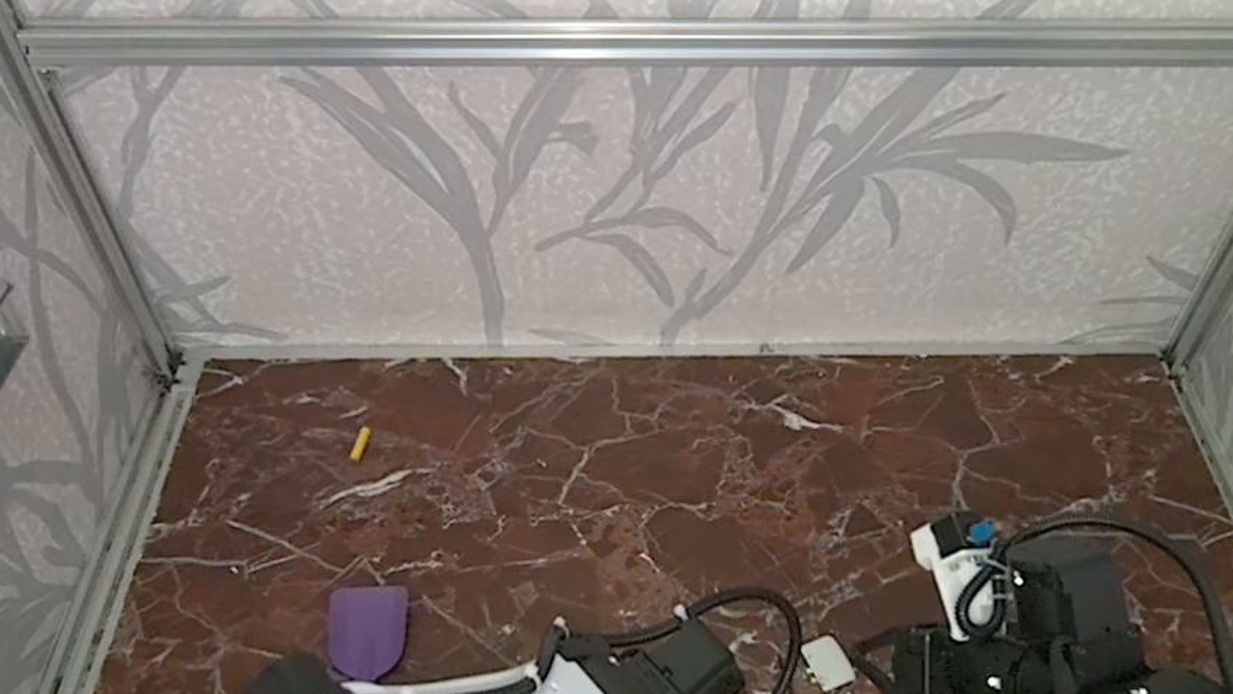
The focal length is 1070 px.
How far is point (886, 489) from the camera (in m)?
1.126
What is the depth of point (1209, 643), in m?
1.013
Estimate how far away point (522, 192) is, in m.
1.126
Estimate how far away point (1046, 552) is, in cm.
69.9
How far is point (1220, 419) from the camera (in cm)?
123.3
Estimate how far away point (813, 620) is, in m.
1.028
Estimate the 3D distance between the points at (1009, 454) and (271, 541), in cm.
78.9
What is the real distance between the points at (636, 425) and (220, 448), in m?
0.455
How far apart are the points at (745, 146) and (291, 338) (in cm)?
58.4
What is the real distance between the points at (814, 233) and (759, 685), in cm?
50.0
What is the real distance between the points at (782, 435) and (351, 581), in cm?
48.3
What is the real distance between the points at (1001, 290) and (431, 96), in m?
0.672
